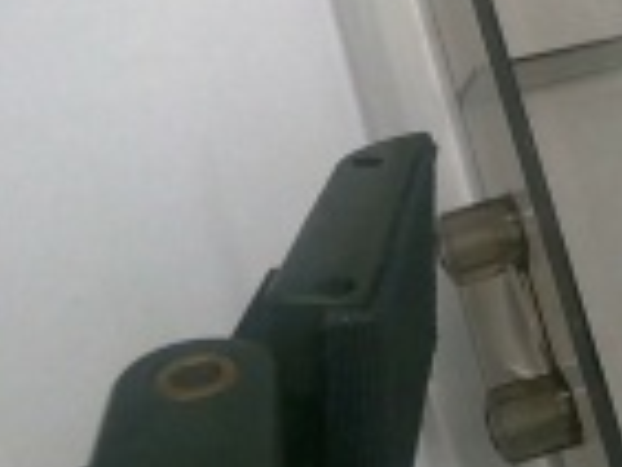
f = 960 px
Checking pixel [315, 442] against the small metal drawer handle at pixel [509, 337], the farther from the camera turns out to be the small metal drawer handle at pixel [509, 337].
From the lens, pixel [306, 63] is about 15 centimeters away.
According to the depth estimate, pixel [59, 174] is 15 centimeters from the camera.
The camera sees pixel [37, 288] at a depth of 14 centimeters.
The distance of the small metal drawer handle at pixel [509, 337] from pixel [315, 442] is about 8 centimeters.
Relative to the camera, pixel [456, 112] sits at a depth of 15 centimeters.
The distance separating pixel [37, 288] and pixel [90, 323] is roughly 1 centimeter.
